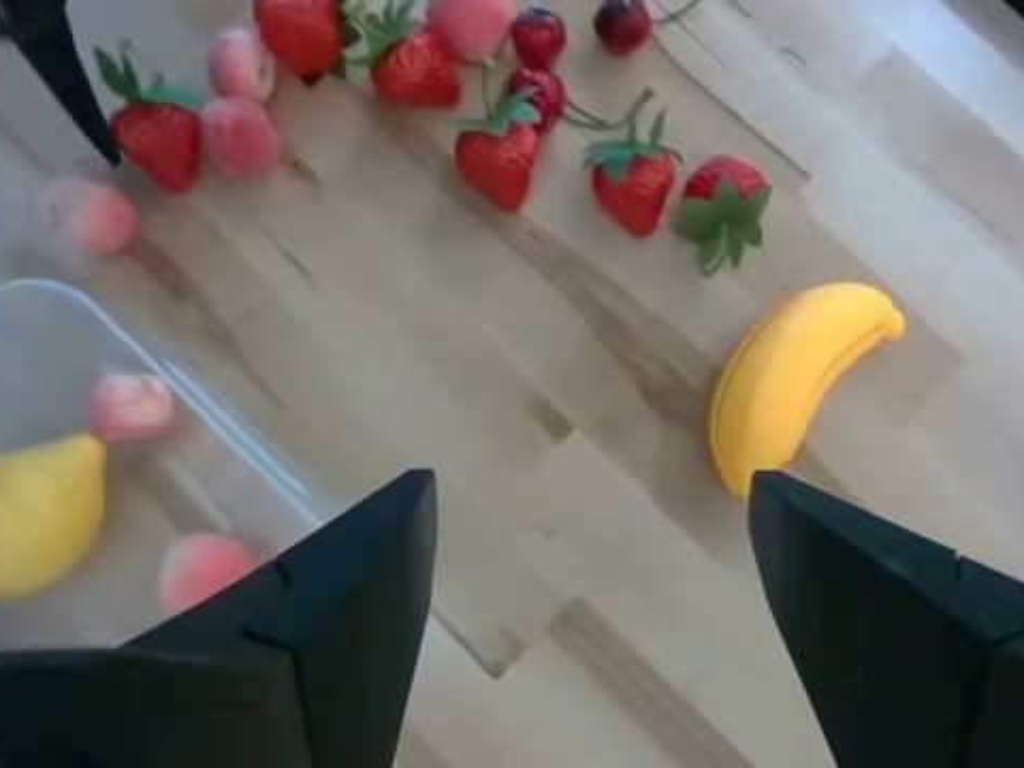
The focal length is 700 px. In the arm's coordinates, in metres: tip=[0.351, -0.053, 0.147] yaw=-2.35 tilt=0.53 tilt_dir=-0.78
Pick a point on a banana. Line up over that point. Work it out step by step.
Banana: pixel (788, 382)
Where the gripper would land: (574, 499)
Offset right in the picture ≈ 0.074 m
Offset up in the picture ≈ 0.041 m
Picture right, in the arm's axes = (cos(yaw), sin(yaw)) = (cos(-2.35), sin(-2.35)) = (-0.703, -0.711)
Picture up, in the arm's axes = (-sin(yaw), cos(yaw)) = (0.711, -0.703)
Move = offset right · picture right + offset up · picture up = 0.074 · (-0.703, -0.711) + 0.041 · (0.711, -0.703) = (-0.023, -0.081) m
Goal = tip + move = (0.351, -0.053) + (-0.023, -0.081) = (0.328, -0.134) m
Distance to move = √((-0.023)² + (-0.081)²) = 0.084 m
Lined up before the move (within 0.02 m)? 0.084 ≥ 0.02, so no
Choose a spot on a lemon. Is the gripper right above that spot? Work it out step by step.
Lemon: pixel (16, 515)
Where the gripper would land: (574, 499)
Offset right in the picture ≈ -0.178 m
Offset up in the picture ≈ -0.007 m
Picture right, in the arm's axes = (cos(yaw), sin(yaw)) = (cos(-2.35), sin(-2.35)) = (-0.703, -0.711)
Picture up, in the arm's axes = (-sin(yaw), cos(yaw)) = (0.711, -0.703)
Move = offset right · picture right + offset up · picture up = -0.178 · (-0.703, -0.711) + (-0.007) · (0.711, -0.703) = (0.120, 0.131) m
Goal = tip + move = (0.351, -0.053) + (0.120, 0.131) = (0.471, 0.078) m
Distance to move = √(0.120² + 0.131²) = 0.178 m
Lined up (within 0.02 m)? 0.178 ≥ 0.02, so no
